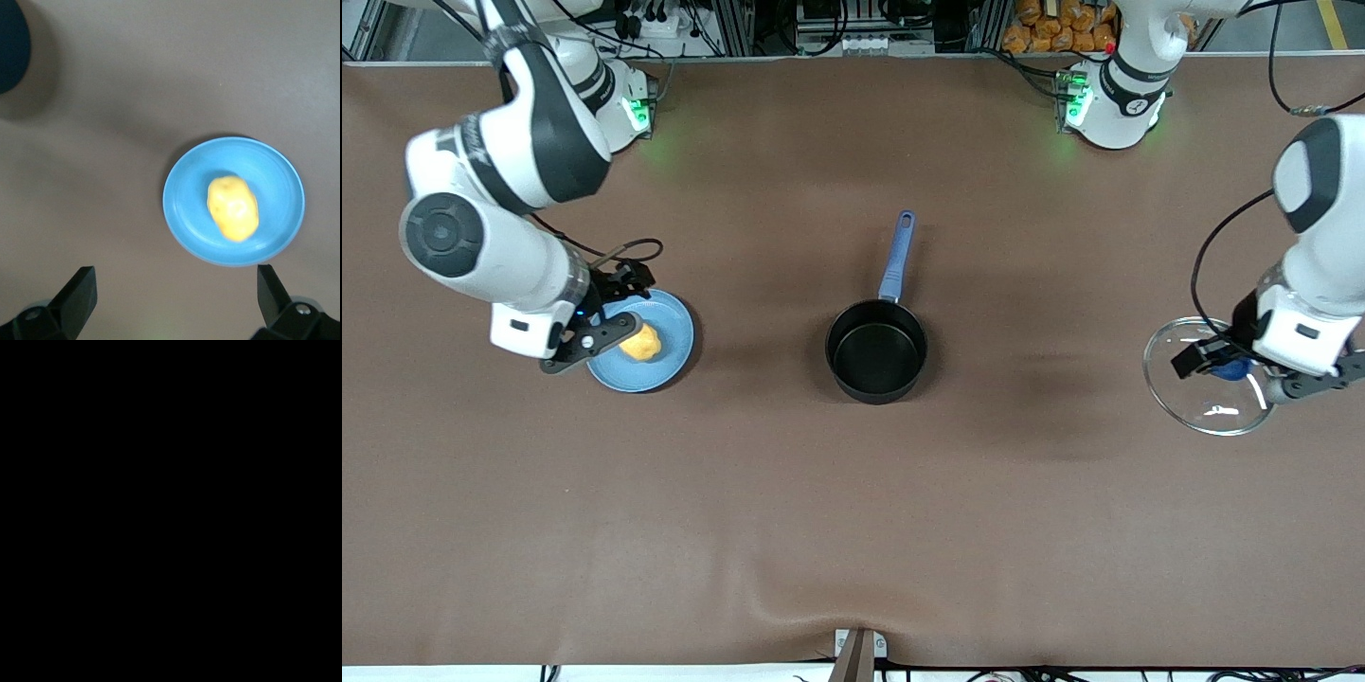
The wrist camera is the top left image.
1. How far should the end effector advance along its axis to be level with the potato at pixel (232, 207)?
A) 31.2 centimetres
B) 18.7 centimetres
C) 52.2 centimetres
B
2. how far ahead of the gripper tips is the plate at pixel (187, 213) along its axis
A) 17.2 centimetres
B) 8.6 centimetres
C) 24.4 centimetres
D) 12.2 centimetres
C
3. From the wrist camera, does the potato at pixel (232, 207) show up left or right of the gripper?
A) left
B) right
B
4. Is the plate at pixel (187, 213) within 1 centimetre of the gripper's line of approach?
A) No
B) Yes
A
